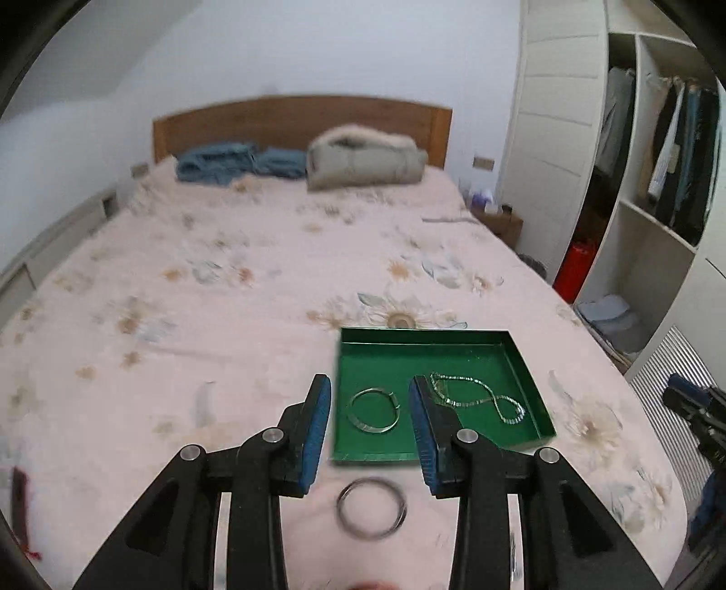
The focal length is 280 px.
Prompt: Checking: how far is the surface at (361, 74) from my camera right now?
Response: Roughly 46.0 in

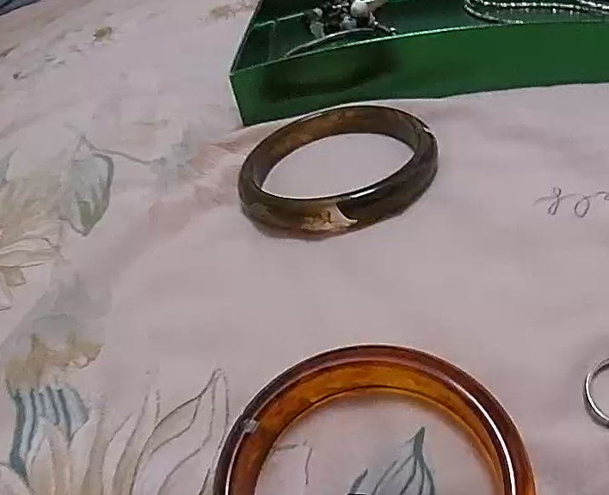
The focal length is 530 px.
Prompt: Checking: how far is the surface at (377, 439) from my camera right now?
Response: Roughly 4.6 in

